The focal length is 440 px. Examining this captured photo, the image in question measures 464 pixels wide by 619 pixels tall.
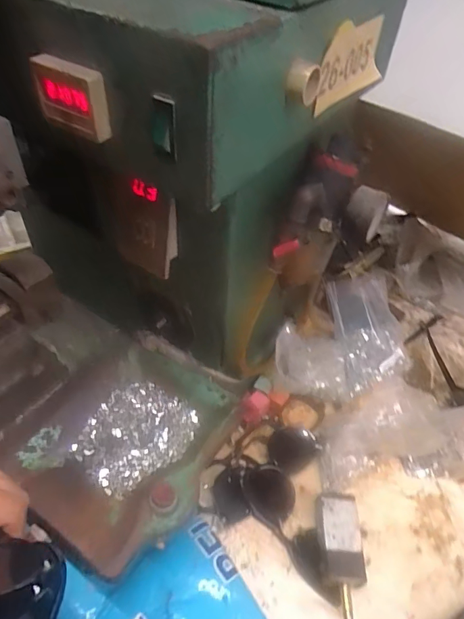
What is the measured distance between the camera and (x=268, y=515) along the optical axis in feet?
1.37

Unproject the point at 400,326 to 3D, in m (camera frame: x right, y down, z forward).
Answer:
(0.232, 0.023, 0.602)

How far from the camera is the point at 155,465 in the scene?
1.292 feet

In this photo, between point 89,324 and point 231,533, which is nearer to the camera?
point 231,533

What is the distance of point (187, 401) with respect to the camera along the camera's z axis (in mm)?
443

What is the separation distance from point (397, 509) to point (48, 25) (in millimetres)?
494

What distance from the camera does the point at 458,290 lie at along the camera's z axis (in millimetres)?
669

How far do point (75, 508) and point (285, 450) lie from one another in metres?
0.22

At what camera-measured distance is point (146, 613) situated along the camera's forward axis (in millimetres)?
356

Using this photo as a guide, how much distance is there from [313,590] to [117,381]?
27.0 cm

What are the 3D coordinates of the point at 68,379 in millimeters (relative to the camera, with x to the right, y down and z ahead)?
(-174, 75, 465)

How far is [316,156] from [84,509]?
34.6 centimetres

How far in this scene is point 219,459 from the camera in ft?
1.53

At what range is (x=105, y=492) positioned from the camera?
1.248ft

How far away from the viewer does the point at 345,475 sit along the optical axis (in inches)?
18.17

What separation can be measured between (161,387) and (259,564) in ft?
0.63

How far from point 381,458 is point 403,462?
2.3 centimetres

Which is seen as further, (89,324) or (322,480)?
(89,324)

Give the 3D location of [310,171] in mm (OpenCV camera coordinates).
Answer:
(62, -108, 343)

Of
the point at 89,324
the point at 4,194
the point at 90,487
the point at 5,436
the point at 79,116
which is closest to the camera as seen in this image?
the point at 79,116

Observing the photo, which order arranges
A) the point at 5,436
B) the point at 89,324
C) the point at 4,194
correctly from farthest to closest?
1. the point at 89,324
2. the point at 5,436
3. the point at 4,194

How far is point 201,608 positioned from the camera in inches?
13.92

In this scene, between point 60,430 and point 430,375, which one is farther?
point 430,375
